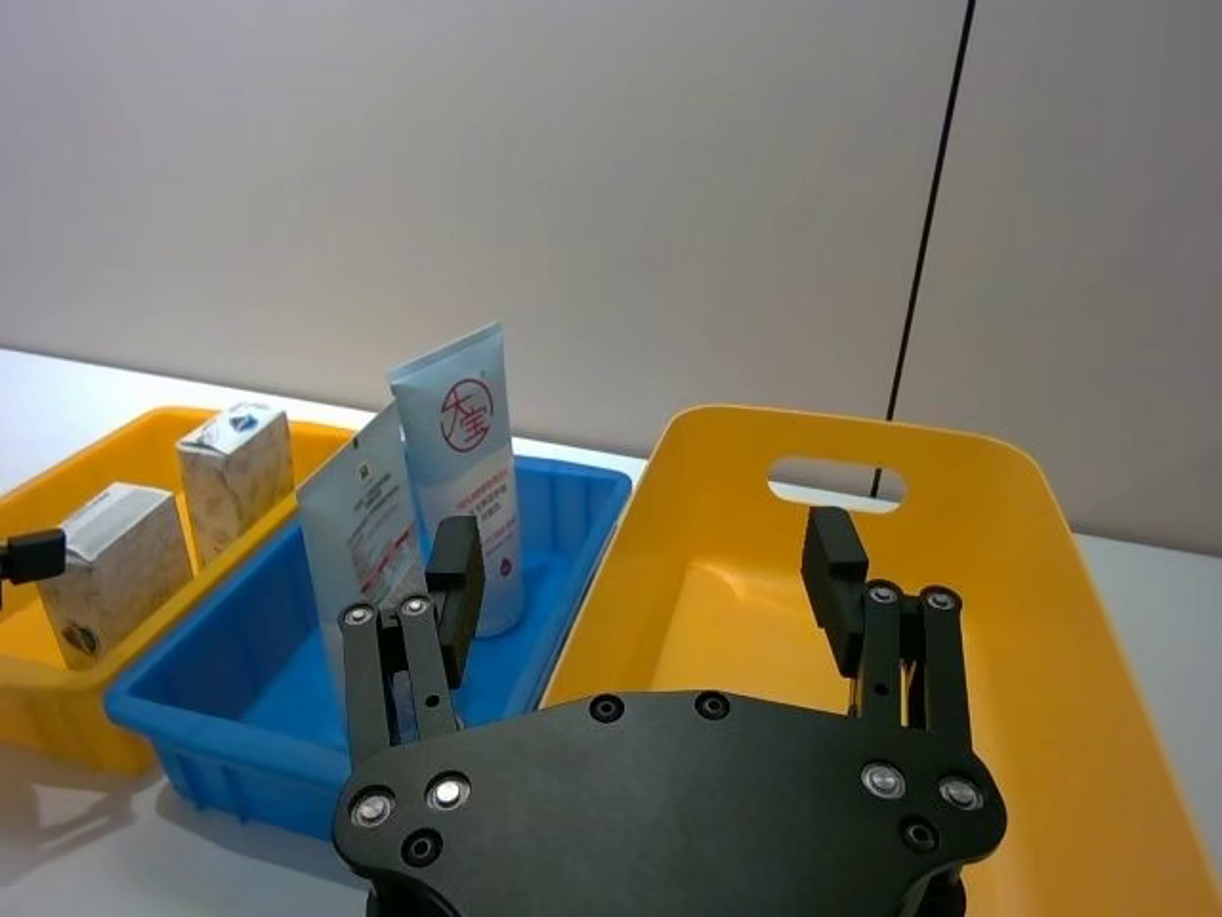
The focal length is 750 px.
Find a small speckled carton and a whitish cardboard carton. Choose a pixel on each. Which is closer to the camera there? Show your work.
Small speckled carton: pixel (235, 459), depth ≈ 42.8 cm
Whitish cardboard carton: pixel (128, 562), depth ≈ 35.4 cm
Compare the depths: 35.4 < 42.8
Closer: whitish cardboard carton
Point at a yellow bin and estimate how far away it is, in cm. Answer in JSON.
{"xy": [697, 602], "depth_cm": 45.4}
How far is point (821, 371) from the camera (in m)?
0.525
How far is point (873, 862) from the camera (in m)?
0.099
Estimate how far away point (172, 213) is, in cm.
63.2
